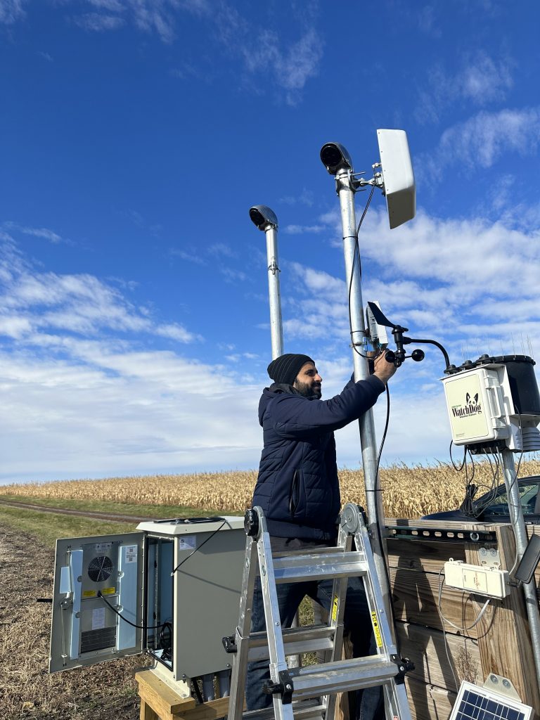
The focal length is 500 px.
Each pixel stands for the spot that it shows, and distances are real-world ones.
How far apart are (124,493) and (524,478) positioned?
27722 millimetres

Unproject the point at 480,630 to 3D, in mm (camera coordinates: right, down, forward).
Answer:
(1054, 1353, 2523)

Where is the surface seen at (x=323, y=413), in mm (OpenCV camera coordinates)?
(295, 291, 2764)

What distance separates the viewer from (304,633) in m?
2.70

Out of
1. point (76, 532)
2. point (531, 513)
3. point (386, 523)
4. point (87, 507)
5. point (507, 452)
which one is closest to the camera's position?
point (507, 452)

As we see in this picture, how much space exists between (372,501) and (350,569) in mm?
700

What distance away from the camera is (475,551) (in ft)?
8.50

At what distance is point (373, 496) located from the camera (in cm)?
309

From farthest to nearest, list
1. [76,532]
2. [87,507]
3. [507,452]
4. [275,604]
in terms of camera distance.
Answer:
1. [87,507]
2. [76,532]
3. [507,452]
4. [275,604]

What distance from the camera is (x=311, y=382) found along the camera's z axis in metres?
3.34

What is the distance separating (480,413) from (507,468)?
31 cm

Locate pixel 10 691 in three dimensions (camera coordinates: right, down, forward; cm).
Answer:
(-241, 307, 467)

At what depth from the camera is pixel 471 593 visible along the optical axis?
2.60m

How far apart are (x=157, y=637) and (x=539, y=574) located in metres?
2.91

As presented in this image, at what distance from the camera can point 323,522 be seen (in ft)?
9.60

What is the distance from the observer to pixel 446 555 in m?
2.80

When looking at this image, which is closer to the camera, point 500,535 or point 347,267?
point 500,535

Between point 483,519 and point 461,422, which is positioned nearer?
point 461,422

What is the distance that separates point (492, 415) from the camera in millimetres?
2539

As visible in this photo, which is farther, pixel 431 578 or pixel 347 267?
pixel 347 267

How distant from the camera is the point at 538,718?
2.32 metres

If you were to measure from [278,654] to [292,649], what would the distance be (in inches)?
22.0

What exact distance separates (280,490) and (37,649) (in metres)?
4.65
